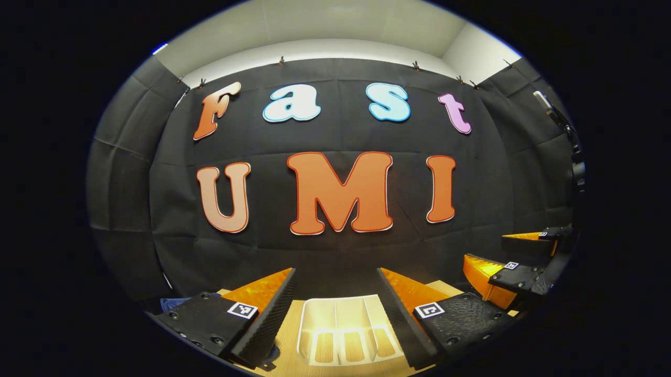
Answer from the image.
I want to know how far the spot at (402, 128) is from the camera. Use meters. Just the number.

0.590

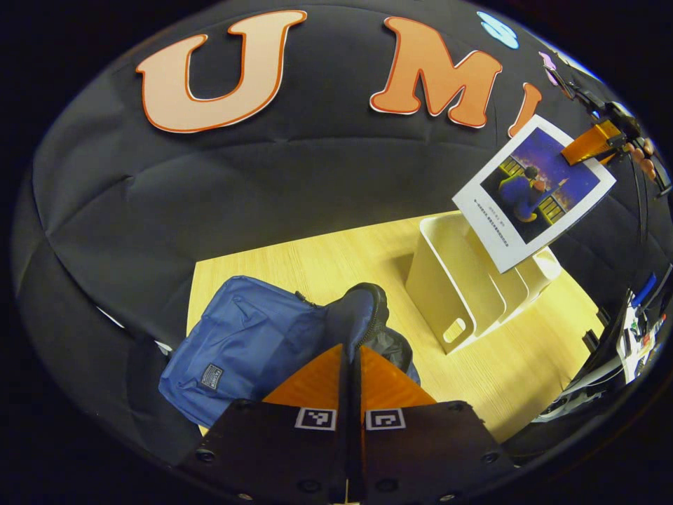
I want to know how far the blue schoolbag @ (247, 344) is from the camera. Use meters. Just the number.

0.306

